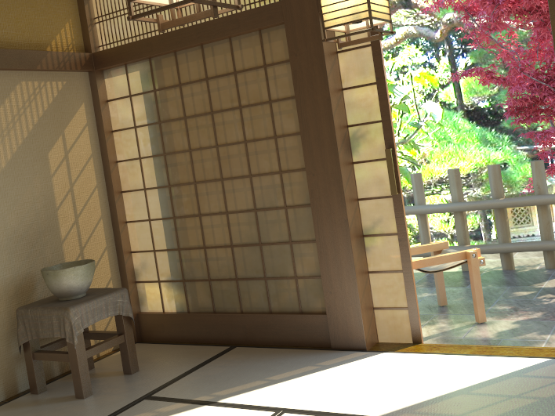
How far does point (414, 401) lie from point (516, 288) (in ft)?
9.13

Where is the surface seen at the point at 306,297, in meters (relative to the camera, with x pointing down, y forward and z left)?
(0.62, 4.91, -0.20)

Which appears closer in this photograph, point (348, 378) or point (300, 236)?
point (348, 378)

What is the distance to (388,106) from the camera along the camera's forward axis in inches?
176

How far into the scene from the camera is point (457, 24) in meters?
9.99

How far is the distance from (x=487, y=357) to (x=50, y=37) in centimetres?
384

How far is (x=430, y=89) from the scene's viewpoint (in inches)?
401

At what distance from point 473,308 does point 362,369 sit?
5.77 ft

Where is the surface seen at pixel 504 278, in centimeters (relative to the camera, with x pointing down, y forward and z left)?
(65, 650, -210)

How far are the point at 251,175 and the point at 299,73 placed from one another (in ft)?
2.80

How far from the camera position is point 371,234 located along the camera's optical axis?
15.4ft

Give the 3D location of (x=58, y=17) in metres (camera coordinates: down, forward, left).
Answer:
(-1.48, 5.31, 1.70)

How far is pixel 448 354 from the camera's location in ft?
14.1

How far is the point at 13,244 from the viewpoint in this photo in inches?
191

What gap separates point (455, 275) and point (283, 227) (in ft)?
8.81

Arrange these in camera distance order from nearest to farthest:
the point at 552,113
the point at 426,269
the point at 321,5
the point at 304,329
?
the point at 321,5
the point at 304,329
the point at 426,269
the point at 552,113

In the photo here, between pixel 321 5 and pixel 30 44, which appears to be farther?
pixel 30 44

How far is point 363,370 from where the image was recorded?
13.9 ft

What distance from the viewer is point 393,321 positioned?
472 cm

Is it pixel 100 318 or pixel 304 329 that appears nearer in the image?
pixel 100 318

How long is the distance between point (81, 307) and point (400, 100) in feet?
22.9

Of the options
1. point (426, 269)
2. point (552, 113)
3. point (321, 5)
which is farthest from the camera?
point (552, 113)

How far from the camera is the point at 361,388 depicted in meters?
3.94
